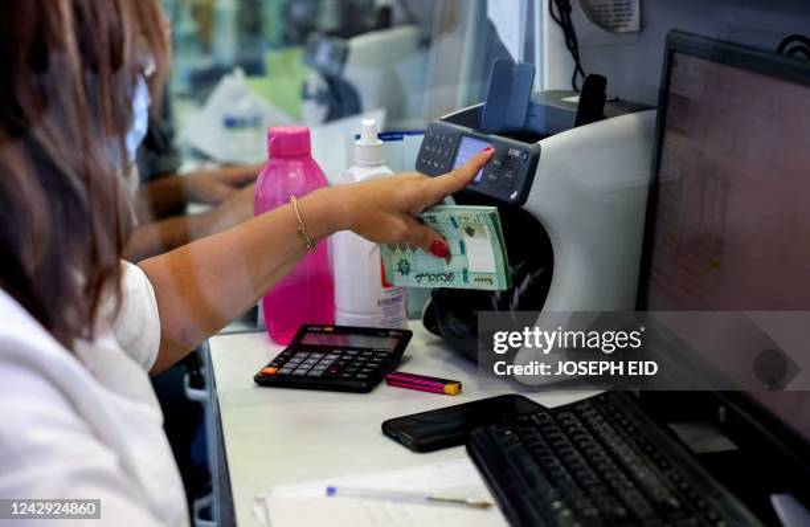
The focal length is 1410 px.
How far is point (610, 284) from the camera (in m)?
1.475
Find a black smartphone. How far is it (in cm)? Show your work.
Location: (454, 421)
Edges: (385, 434), (540, 404)
Size in pixels = √((540 − 385)² + (434 − 404)²) = 158 px
Real size ≈ 15.2 cm
Depth = focal length × real size / size in pixels = 1410 × 15.2 / 158 = 135.6 cm
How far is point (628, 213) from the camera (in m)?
1.450
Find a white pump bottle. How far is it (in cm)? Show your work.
Location: (365, 254)
Edges: (363, 122), (365, 326)
Size in pixels = √((365 − 363)² + (326 − 122)²) = 204 px
Real size ≈ 22.7 cm
Depth = focal length × real size / size in pixels = 1410 × 22.7 / 204 = 156.9 cm
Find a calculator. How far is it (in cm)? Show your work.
Location: (335, 359)
Edges: (256, 374), (406, 344)
Size in pixels = √((406 − 256)² + (374 − 344)²) = 153 px
Real size ≈ 16.3 cm
Depth = focal length × real size / size in pixels = 1410 × 16.3 / 153 = 150.2 cm
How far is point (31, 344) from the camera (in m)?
1.048
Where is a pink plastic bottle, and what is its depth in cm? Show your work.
Location: (315, 266)
Edges: (286, 126), (294, 335)
Size in pixels = √((294 − 286)² + (335 − 126)²) = 209 px
Real size ≈ 23.8 cm
Depth = focal length × real size / size in pixels = 1410 × 23.8 / 209 = 160.6 cm
